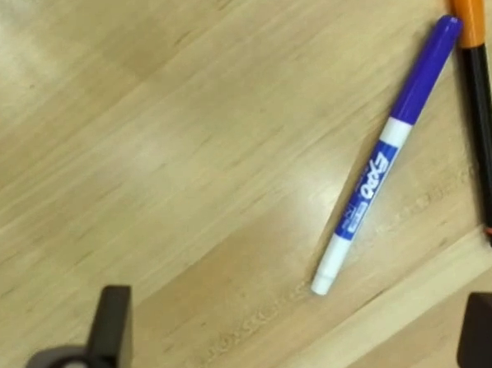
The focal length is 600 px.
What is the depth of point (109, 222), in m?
0.270
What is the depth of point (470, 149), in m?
0.286
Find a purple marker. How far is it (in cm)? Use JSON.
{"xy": [384, 155], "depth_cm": 26.8}
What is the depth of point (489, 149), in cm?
27.7
